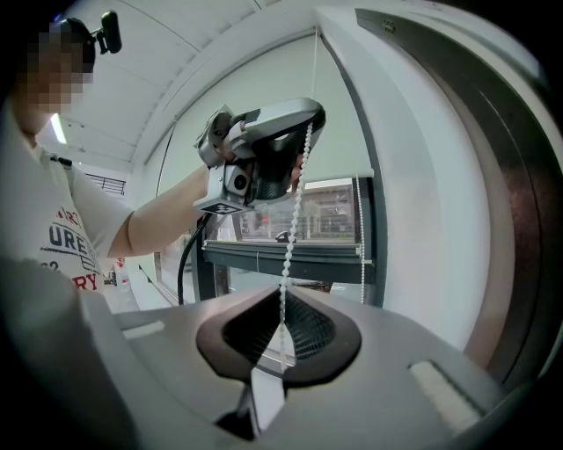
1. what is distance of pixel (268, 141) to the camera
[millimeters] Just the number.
138
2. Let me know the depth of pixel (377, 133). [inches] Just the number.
13.0
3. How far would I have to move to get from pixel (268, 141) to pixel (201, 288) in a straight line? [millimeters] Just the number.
874
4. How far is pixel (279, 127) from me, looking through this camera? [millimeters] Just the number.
118
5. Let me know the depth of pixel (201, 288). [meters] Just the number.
0.670
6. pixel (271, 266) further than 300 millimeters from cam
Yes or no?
yes
